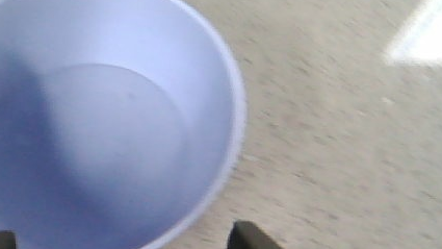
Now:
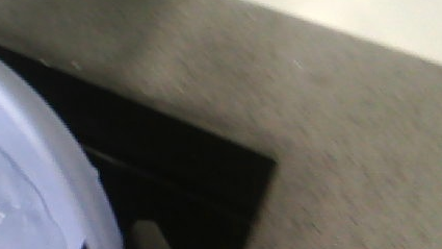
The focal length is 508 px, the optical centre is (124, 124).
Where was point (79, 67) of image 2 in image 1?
out of view
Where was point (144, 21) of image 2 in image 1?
out of view
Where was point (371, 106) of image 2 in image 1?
out of view
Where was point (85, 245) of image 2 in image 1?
on the gripper
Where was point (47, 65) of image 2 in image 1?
out of view
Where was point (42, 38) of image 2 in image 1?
out of view
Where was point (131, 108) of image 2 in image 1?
out of view
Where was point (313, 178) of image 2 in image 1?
out of view
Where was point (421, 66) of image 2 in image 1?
out of view
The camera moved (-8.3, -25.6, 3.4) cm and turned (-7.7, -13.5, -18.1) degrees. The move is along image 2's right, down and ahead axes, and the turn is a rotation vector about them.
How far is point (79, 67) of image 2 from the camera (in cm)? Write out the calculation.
Same point in image 1: out of view, so can't triangulate
Estimated depth ~ 38.8 cm
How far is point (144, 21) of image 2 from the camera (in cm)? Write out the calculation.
Same point in image 1: out of view, so can't triangulate
Estimated depth ~ 39.4 cm
